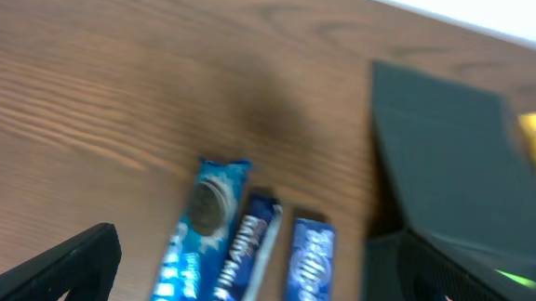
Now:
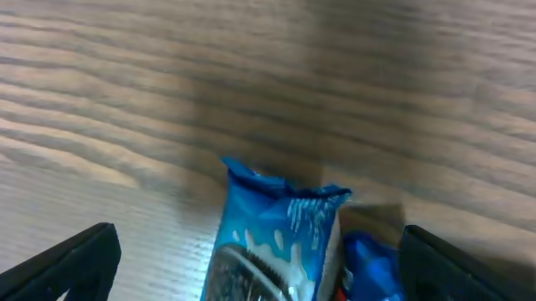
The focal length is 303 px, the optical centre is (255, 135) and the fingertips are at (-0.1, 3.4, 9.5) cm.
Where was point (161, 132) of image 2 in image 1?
[167, 146]
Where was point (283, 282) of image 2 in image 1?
[224, 192]
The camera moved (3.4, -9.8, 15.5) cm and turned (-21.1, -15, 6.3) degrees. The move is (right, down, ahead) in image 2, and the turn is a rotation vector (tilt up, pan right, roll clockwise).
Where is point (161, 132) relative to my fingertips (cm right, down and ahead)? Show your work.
Match in image 1: (167, 146)
Lens distortion: small
Corrected for the turn = (167, 146) rotated by (21.1, 15, -6.3) degrees = (243, 38)
Parallax in y = 38 − 132 = -94 px
Pixels from centre = 38 − 135 = -97 px
Depth = (focal length × move down − pixels from centre × move ahead) / parallax = (303 × (-9.8) − (-97) × 15.5) / (-94) = (-2969.4 − (-1503.5)) / (-94) = -1465.9 / (-94) = 15.6 cm
Right of the camera = (x − centre x) × depth / focal length = (161 − 255) × 15.6 / 303 = -4.8 cm
Down from the camera = (y − centre y) × depth / focal length = (132 − 135) × 15.6 / 303 = -0.2 cm
From the fingertips = (right, down, depth) − fingertips = (-4.8, -0.2, 15.6) − (-0.1, 3.4, 9.5) = (-4.7, -3.6, 6.1) cm
If I closed now, would that point be between the fingertips? no
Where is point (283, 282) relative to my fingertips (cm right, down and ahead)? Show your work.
Match in image 1: (224, 192)
Lens distortion: small
Corrected for the turn = (224, 192) rotated by (21.1, 15, -6.3) degrees = (305, 77)
Parallax in y = 77 − 282 = -205 px
Pixels from centre = 77 − 135 = -58 px
Depth = (focal length × move down − pixels from centre × move ahead) / parallax = (303 × (-9.8) − (-58) × 15.5) / (-205) = (-2969.4 − (-899)) / (-205) = -2070.4 / (-205) = 10.1 cm
Right of the camera = (x − centre x) × depth / focal length = (283 − 255) × 10.1 / 303 = 0.9 cm
Down from the camera = (y − centre y) × depth / focal length = (282 − 135) × 10.1 / 303 = 4.9 cm
From the fingertips = (right, down, depth) − fingertips = (0.9, 4.9, 10.1) − (-0.1, 3.4, 9.5) = (1.0, 1.5, 0.6) cm
If I closed now, would that point be between the fingertips? maybe
